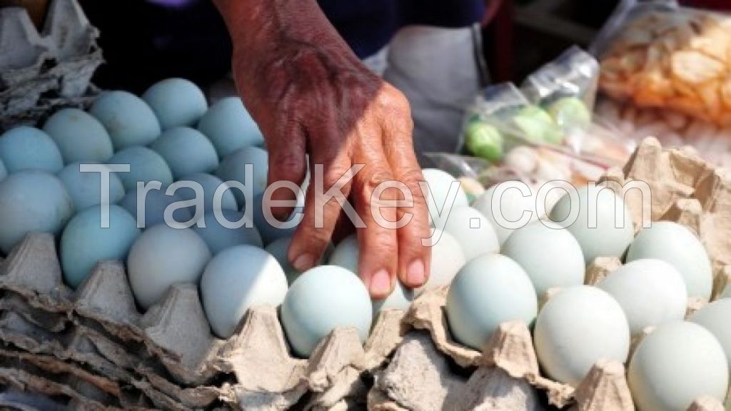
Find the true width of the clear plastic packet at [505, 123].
0.07 m

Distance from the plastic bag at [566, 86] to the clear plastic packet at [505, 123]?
0.08 m

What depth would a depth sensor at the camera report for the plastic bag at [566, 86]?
1.29 m

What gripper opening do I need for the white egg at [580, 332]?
0.05 m

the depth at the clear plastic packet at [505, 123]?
1.24 m

